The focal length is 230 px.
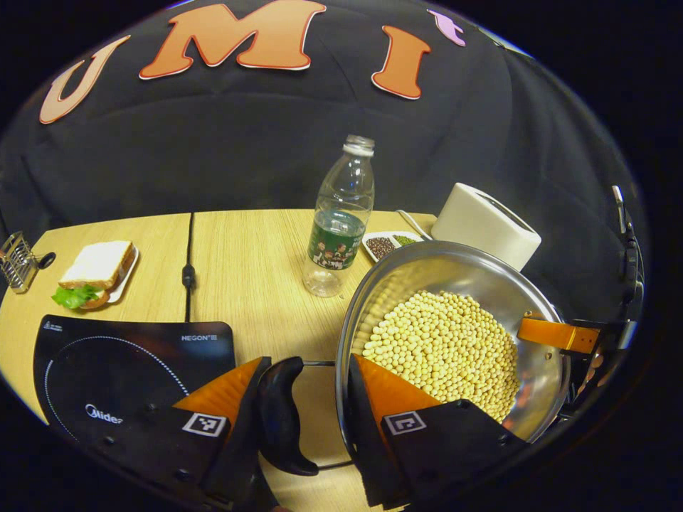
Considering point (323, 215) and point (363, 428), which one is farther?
point (323, 215)

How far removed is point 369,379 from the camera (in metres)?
0.099

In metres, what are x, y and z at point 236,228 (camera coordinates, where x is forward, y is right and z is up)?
(0.369, -0.184, 0.057)

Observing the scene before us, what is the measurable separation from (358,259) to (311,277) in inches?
5.09

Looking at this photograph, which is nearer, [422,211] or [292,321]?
[292,321]

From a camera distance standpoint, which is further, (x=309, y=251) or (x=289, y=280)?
(x=289, y=280)

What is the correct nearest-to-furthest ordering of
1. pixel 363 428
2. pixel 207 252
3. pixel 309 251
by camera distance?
pixel 363 428 → pixel 309 251 → pixel 207 252

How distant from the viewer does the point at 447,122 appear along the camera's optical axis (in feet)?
1.669

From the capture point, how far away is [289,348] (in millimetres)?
220

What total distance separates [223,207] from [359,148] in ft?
1.369

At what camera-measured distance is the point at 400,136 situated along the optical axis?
51.0 cm

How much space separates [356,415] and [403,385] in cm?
3.2

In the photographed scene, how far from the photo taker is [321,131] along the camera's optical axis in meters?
0.435

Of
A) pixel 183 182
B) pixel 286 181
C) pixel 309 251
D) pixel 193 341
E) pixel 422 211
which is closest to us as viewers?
pixel 193 341

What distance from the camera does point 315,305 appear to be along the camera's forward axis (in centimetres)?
27.9

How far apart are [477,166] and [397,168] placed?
13.86 inches

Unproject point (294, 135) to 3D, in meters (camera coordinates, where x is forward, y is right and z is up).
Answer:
(0.420, -0.089, 0.297)

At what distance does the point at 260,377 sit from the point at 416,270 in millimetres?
148

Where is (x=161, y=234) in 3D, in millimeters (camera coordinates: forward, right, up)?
(303, -310, 46)

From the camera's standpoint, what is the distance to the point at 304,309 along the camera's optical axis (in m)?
0.268

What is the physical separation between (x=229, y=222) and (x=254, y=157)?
17.8 cm

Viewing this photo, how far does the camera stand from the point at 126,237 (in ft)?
0.886

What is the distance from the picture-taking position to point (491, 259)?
19.0cm
